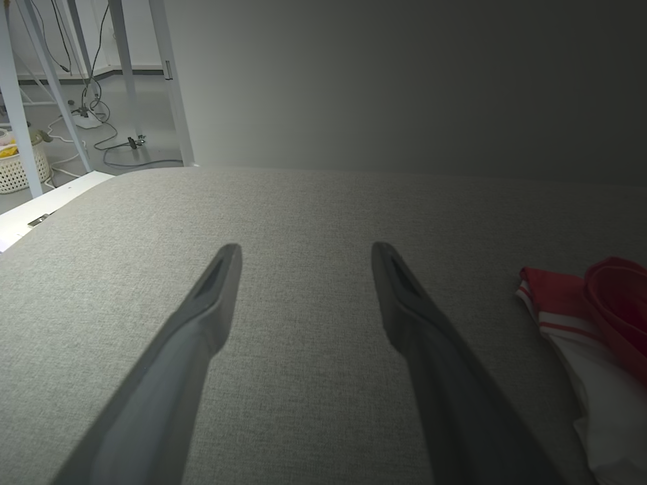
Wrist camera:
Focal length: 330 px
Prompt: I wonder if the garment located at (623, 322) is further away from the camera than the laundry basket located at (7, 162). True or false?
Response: false

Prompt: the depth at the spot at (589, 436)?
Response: 180 mm

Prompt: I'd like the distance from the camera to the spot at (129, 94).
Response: 1355 mm

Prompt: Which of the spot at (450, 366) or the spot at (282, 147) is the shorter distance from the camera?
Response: the spot at (450, 366)

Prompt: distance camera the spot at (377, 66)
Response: 570 mm

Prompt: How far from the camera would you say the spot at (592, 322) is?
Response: 216 mm

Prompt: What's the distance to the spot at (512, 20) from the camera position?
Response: 515 mm

